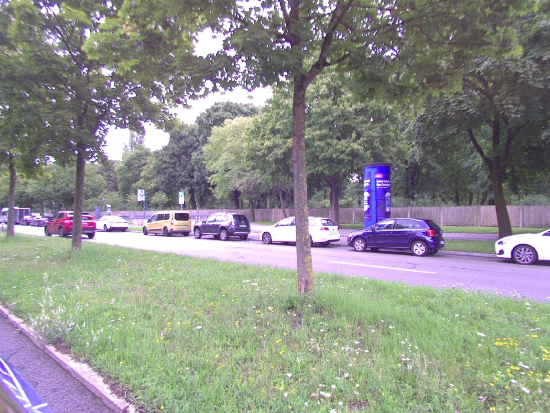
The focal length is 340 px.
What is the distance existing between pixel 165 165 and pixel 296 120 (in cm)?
6437

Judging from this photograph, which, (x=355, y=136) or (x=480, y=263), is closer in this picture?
(x=480, y=263)

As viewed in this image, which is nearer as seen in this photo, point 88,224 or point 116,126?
point 116,126

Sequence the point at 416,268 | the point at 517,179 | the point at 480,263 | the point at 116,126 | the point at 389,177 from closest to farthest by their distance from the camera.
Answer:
the point at 416,268, the point at 480,263, the point at 116,126, the point at 389,177, the point at 517,179

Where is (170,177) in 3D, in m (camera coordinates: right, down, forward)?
(-18.90, -5.07, 62.94)

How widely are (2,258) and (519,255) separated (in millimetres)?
15490

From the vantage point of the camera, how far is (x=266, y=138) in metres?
23.6

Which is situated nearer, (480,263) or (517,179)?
(480,263)

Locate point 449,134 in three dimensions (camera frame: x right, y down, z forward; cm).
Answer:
(641, -257, 1241)

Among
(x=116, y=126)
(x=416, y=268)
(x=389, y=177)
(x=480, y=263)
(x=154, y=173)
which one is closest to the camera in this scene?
(x=416, y=268)

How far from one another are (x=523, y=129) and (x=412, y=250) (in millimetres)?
7195

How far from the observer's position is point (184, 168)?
6332cm

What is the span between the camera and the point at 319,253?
1398 cm

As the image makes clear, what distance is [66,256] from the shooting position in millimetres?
9216

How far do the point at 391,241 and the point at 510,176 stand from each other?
11793 millimetres

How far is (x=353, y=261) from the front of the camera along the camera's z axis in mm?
10884

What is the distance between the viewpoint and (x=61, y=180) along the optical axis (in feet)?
198

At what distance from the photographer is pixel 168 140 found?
2505 inches

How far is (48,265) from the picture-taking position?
8.40 meters

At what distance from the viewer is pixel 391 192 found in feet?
58.0

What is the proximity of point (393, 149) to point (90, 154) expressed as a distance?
743 inches

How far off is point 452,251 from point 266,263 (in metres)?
8.35

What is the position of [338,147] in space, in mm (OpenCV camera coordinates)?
(3846, -3499, 20718)
